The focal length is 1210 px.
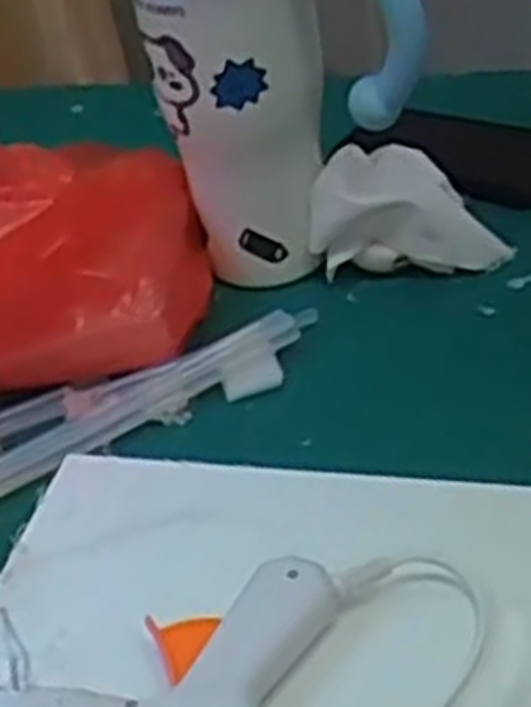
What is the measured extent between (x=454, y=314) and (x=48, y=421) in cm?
23.1

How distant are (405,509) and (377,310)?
18.6cm

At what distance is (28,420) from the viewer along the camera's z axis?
0.629 metres

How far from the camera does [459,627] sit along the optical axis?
1.589ft

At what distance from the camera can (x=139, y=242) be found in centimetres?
64.9

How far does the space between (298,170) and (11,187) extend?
15.4cm

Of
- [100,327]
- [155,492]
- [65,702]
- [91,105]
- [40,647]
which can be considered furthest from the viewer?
[91,105]

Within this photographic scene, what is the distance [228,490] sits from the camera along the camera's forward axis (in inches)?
21.84

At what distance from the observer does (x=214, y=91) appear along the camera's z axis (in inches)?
24.49

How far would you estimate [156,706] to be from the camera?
44.1 cm

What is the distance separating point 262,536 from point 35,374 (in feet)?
0.555

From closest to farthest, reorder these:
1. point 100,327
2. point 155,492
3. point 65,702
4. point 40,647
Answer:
1. point 65,702
2. point 40,647
3. point 155,492
4. point 100,327

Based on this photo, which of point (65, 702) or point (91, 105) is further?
point (91, 105)

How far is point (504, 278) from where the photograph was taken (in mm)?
677

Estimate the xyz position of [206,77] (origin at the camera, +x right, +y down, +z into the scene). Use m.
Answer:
(-0.030, -0.140, 0.618)

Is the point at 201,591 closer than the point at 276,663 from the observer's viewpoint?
No

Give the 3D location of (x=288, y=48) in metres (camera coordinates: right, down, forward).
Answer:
(0.012, -0.156, 0.620)

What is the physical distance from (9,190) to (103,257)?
6.4 cm

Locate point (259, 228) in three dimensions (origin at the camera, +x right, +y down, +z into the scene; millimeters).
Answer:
(-3, -70, 680)

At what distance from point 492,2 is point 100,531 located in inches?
37.99

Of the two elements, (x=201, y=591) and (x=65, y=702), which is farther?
(x=201, y=591)

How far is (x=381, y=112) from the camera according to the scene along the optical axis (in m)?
0.622

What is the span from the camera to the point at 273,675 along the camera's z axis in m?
0.458
